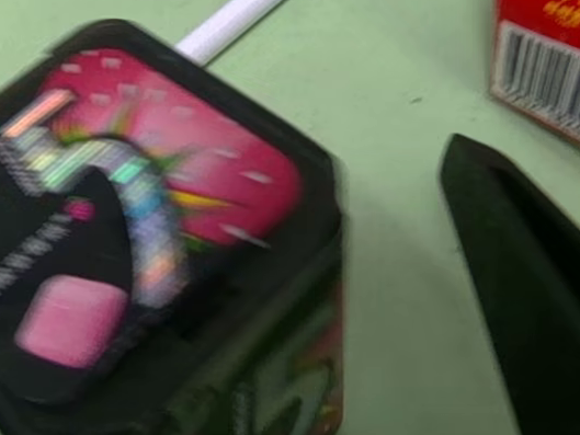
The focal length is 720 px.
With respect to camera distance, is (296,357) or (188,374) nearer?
(188,374)

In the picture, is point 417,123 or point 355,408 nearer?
point 355,408

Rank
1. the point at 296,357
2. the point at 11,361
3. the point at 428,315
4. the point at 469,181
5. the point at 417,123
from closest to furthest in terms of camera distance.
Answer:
the point at 11,361 < the point at 296,357 < the point at 469,181 < the point at 428,315 < the point at 417,123

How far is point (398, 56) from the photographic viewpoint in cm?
19.2

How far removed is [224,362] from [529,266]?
0.052 meters

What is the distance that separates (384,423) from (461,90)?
0.282 ft

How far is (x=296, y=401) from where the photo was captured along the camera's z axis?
96 millimetres

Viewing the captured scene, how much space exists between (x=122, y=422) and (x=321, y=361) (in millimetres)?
38

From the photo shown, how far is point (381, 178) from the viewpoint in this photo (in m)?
0.172

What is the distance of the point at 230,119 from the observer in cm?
7.4

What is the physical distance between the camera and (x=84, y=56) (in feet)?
0.261

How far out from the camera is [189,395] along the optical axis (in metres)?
0.066

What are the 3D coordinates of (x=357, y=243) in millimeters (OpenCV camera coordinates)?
(14, 6, 162)

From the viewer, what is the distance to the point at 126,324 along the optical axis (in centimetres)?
6.3

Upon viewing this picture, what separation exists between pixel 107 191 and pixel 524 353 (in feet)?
0.212

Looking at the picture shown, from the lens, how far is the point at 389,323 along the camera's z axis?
15.2 centimetres

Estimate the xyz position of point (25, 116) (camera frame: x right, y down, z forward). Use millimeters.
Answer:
(-29, -11, 75)

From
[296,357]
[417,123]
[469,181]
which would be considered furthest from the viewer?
[417,123]

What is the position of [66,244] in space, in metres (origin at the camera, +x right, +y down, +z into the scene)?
(-0.022, 0.003, 0.067)

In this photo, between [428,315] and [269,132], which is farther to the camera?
[428,315]

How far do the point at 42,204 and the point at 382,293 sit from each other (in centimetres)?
9.8

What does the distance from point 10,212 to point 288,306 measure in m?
0.030

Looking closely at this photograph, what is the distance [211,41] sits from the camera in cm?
19.1
